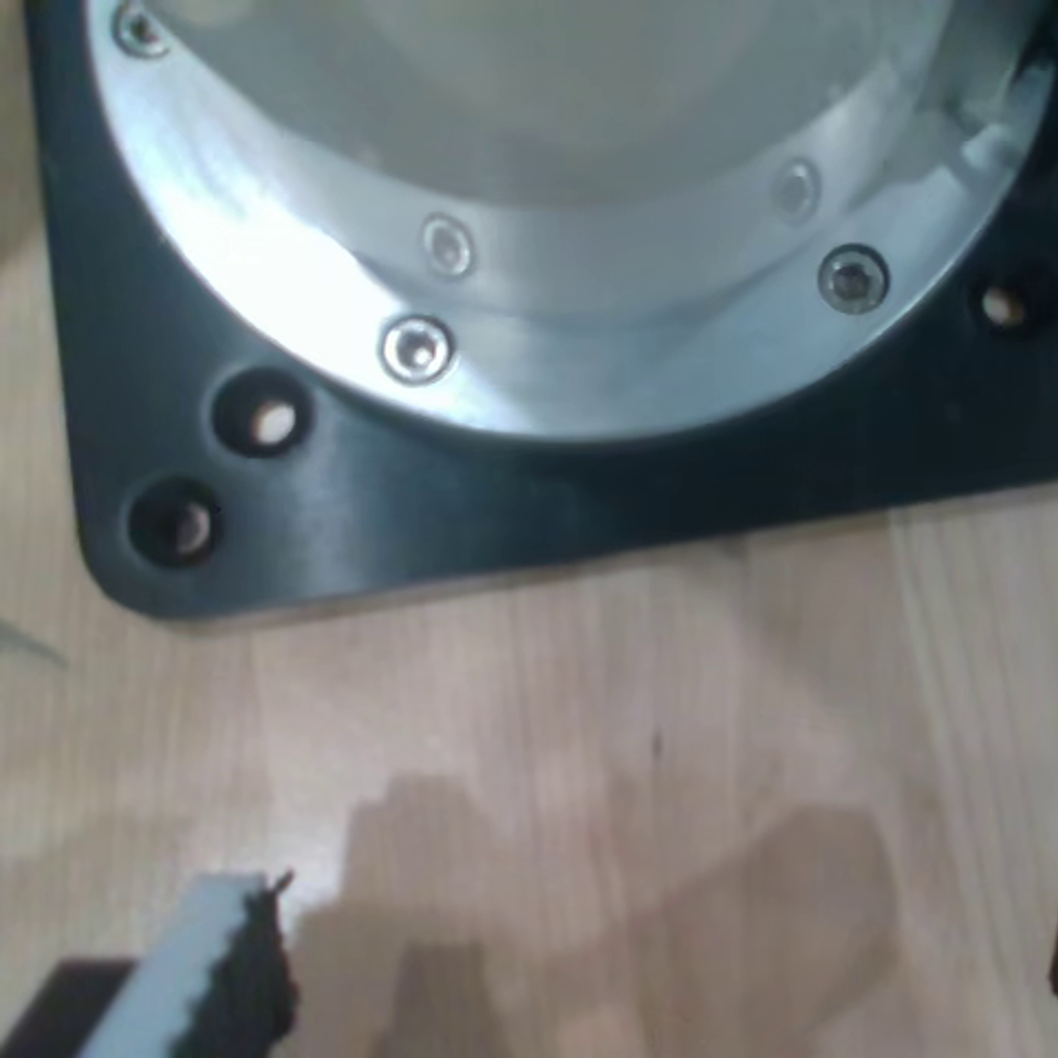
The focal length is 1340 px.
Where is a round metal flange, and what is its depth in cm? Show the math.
Position in the image: (629, 318)
Opposite edges: (152, 213), (967, 248)
Span in pixels = √((967 − 152)² + (248 − 213)²) = 816 px
Physical span ≈ 9.9 cm
Depth = focal length × physical span ÷ span in pixels = 1340 × 9.9 ÷ 816 = 16.3 cm
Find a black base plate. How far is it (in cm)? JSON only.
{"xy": [380, 501], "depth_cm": 17.2}
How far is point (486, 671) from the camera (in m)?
0.17
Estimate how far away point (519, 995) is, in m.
0.17
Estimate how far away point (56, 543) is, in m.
0.17
